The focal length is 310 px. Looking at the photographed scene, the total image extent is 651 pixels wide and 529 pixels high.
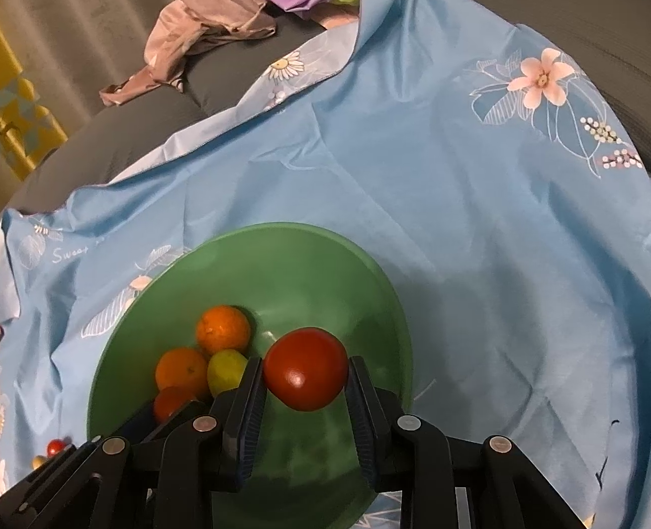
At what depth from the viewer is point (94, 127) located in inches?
17.56

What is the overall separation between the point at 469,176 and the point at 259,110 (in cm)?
33.7

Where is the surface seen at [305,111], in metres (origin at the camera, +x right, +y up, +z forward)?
(-0.025, 0.212, 0.394)

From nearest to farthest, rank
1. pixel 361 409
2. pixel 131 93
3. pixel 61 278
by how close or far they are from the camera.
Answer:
pixel 361 409
pixel 61 278
pixel 131 93

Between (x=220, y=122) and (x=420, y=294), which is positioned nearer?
(x=420, y=294)

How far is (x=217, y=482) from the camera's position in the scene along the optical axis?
5.8cm

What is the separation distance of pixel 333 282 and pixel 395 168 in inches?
7.91

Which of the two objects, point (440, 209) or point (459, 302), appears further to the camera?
point (440, 209)

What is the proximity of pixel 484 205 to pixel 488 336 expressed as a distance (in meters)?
0.135

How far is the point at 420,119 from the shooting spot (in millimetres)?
391

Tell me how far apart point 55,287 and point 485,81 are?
742mm

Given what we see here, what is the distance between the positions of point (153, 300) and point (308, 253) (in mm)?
122

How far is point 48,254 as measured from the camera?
44.0 cm

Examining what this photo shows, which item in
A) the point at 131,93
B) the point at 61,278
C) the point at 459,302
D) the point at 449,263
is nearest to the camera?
the point at 459,302

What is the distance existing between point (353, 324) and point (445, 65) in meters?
0.455

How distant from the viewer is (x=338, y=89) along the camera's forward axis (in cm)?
41.6

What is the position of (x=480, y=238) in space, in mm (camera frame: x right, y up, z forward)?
(129, 23, 234)

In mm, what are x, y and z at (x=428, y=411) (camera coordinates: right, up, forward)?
(62, -86, 163)

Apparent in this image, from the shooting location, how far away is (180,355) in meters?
0.198

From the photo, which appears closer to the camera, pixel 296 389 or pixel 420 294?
pixel 296 389

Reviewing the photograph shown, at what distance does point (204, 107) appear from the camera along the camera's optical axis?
0.473m

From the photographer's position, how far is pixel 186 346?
223 millimetres

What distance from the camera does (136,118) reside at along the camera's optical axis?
446mm
